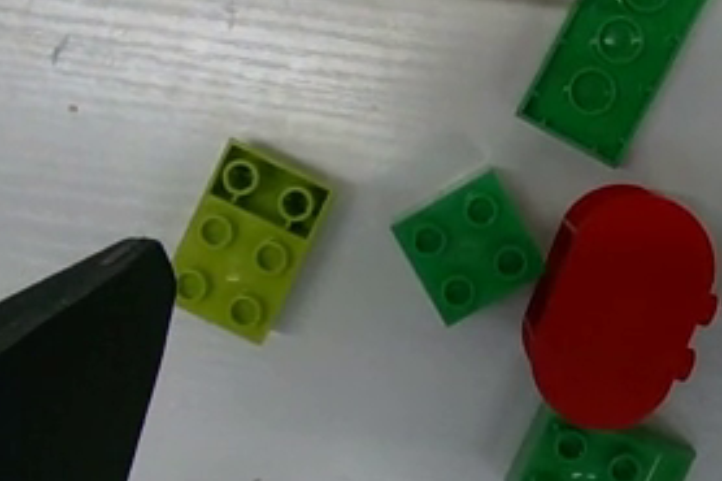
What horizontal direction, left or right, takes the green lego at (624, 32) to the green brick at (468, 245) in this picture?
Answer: left
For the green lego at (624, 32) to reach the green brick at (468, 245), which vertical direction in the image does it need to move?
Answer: down
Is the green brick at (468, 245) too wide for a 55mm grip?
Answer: no
